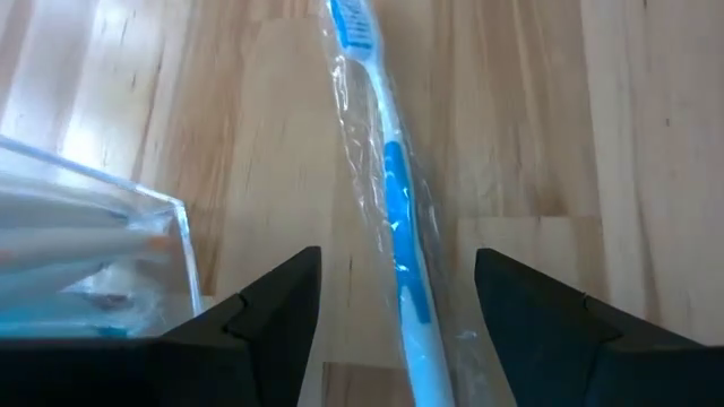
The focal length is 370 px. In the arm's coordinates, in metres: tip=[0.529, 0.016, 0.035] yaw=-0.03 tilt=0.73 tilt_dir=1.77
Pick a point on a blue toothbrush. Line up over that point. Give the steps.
Blue toothbrush: at (363, 54)
Spot straight below the gripper: (398, 270)
Gap right in the picture ≈ -0.007 m
Gap up in the picture ≈ 0.072 m
Picture right, in the arm's axes = (cos(yaw), sin(yaw)) = (cos(-0.03), sin(-0.03)) = (1.000, -0.030)
Picture up, in the arm's axes = (-sin(yaw), cos(yaw)) = (0.030, 1.000)
Move = gap right · picture right + gap up · picture up = -0.007 · (1.000, -0.030) + 0.072 · (0.030, 1.000) = (-0.005, 0.072) m
Goal = tip + move = (0.529, 0.016) + (-0.005, 0.072) = (0.524, 0.088) m
Length of the move = √((-0.005)² + 0.072²) = 0.072 m
Already lined up (within 0.02 m)? 0.072 ≥ 0.02, so no
